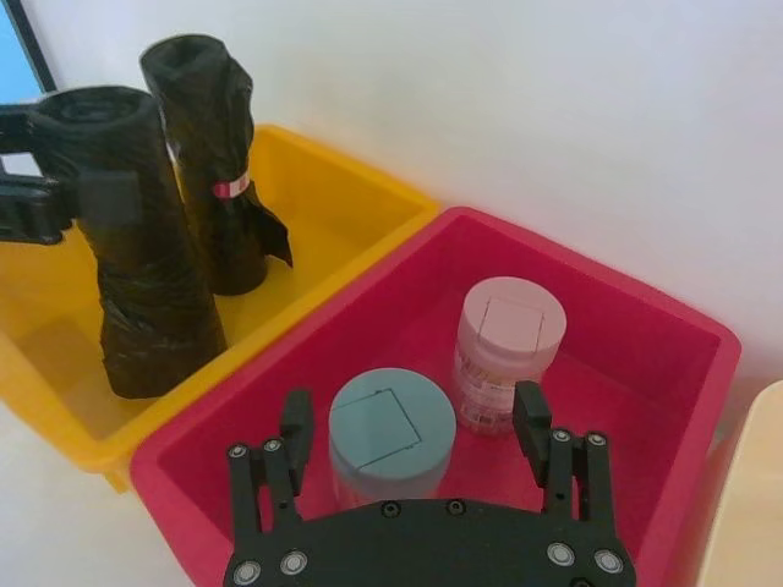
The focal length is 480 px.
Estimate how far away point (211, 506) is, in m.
0.225
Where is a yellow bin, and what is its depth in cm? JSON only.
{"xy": [346, 213], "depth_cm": 36.9}
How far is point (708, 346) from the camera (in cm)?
24.6
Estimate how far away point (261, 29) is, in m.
0.371
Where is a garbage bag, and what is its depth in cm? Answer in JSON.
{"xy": [197, 82], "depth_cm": 23.4}
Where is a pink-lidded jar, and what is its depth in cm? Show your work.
Location: (512, 323)
Edges: (457, 344), (547, 367)
Size in the image = sqrt((547 - 457)**2 + (367 - 344)**2) = 93 px
Actual size ~ 4.4 cm
Distance from the camera = focal length * actual size / size in the image = 480 * 4.4 / 93 = 22.7 cm
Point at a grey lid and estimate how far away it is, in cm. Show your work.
Location: (393, 424)
Edges: (329, 424), (455, 424)
Size in the image = 455 - 329 = 126 px
Actual size ~ 4.8 cm
Distance from the camera = focal length * actual size / size in the image = 480 * 4.8 / 126 = 18.3 cm
